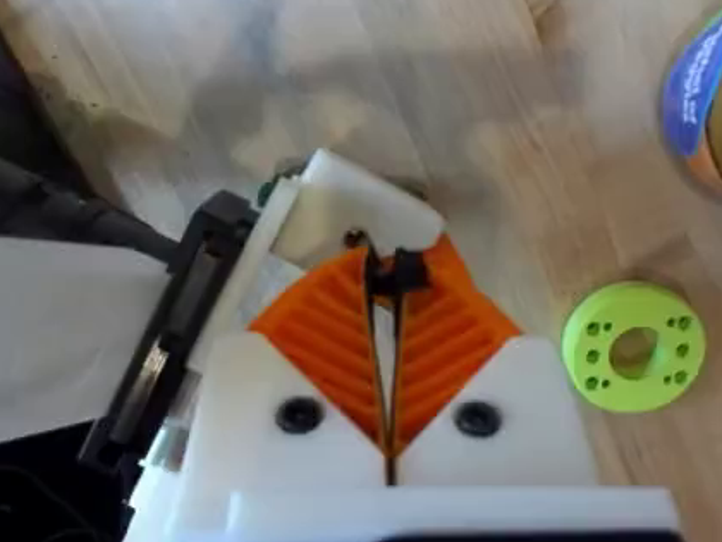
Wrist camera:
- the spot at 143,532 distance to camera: 0.245 m
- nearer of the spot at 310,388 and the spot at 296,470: the spot at 296,470
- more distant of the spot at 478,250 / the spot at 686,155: the spot at 478,250
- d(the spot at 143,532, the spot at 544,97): 0.315 m
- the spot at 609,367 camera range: 0.406 m
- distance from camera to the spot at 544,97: 0.381 m
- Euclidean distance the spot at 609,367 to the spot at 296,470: 0.333 m
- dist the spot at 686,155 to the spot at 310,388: 0.300 m
